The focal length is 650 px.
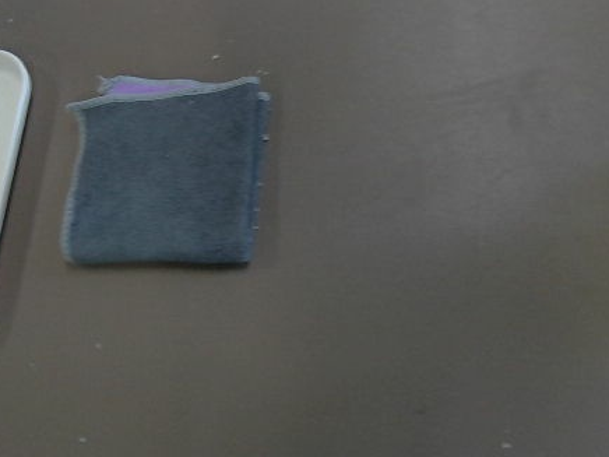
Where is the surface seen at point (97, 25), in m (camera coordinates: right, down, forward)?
(-0.154, -0.151, 0.478)

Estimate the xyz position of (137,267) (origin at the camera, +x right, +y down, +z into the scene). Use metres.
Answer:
(-0.109, 0.025, 0.421)

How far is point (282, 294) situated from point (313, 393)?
63 mm

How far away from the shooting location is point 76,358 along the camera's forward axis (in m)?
0.408

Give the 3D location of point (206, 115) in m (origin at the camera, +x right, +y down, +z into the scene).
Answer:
(-0.067, -0.077, 0.438)

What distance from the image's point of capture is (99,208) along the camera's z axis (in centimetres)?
42.9

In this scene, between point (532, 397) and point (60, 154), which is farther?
point (60, 154)

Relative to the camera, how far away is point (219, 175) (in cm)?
42.4

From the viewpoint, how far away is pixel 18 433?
1.308ft

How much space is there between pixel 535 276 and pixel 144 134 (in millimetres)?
269

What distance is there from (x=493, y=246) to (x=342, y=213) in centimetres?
9.5

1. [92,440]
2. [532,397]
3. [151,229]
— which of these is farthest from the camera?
[151,229]

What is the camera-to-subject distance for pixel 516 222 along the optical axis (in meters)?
0.393

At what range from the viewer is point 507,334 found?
0.376 m

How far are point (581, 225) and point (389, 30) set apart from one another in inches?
7.19

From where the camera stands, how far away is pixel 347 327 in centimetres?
39.0

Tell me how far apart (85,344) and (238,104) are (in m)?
0.185

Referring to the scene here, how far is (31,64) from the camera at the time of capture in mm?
475

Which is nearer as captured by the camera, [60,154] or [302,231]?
[302,231]

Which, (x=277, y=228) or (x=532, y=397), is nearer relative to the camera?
(x=532, y=397)

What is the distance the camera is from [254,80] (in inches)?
17.44

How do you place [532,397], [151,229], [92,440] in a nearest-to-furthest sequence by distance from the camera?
[532,397] < [92,440] < [151,229]

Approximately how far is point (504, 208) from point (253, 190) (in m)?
0.159
